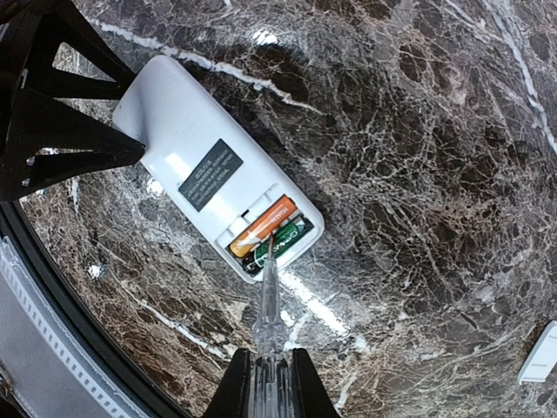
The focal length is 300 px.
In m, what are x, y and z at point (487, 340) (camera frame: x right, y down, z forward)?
(0.135, 0.081, 0.139)

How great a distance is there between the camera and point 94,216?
0.198 meters

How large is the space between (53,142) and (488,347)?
0.254 meters

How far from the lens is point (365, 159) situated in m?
0.142

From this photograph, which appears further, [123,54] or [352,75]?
[123,54]

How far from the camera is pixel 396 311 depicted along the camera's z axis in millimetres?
152

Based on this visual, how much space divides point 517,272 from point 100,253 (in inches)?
11.14

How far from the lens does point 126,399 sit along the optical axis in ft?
0.767

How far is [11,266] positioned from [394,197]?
379 millimetres

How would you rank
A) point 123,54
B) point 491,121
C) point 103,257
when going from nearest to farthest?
point 491,121, point 123,54, point 103,257

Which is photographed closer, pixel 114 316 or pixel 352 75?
pixel 352 75

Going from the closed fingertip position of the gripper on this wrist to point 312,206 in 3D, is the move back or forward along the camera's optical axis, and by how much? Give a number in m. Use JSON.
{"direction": "forward", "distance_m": 0.050}

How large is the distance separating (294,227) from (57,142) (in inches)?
4.51

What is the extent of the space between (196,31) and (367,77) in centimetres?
10.1

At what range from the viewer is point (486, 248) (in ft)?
0.431

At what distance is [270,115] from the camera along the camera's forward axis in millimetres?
150

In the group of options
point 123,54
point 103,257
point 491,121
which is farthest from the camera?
point 103,257

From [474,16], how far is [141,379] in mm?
359

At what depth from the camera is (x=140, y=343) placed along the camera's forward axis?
21.1cm

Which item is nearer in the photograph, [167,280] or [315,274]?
[315,274]

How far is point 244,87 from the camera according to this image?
0.150 m

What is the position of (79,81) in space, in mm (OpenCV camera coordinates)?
(-115, -77, 144)

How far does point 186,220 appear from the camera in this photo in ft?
0.575

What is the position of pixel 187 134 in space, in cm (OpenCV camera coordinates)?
(-4.2, -3.8, 14.5)

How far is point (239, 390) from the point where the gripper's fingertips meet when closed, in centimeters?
3.1

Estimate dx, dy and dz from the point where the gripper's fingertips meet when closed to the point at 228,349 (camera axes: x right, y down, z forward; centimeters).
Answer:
(-2.9, 4.3, 9.3)

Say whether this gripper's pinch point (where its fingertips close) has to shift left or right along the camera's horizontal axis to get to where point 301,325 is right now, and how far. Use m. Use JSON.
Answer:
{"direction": "right", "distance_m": 0.018}
